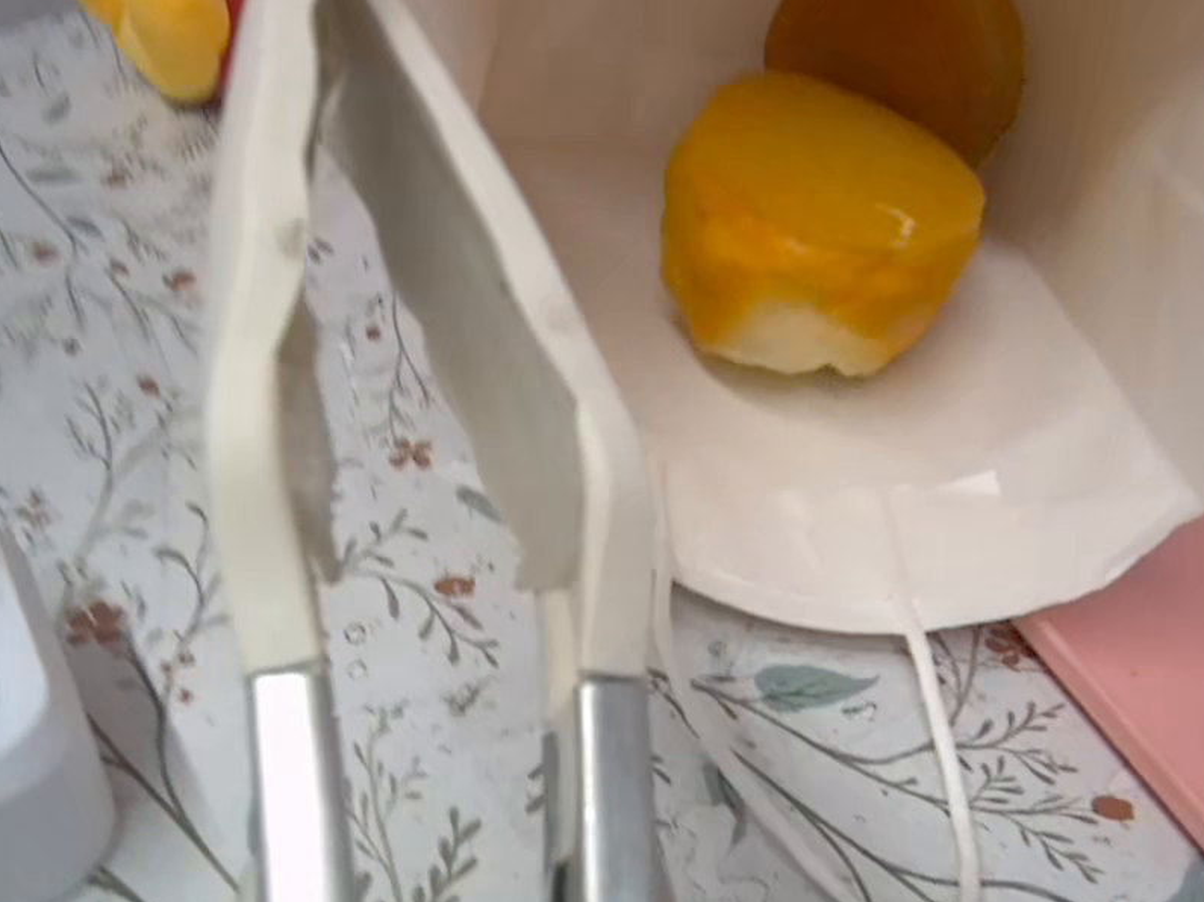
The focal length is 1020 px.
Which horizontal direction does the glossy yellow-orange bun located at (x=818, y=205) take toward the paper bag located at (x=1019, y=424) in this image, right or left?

right

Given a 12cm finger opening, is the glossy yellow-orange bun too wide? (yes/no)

no

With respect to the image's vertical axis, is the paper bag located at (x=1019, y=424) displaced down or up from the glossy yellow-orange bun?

down

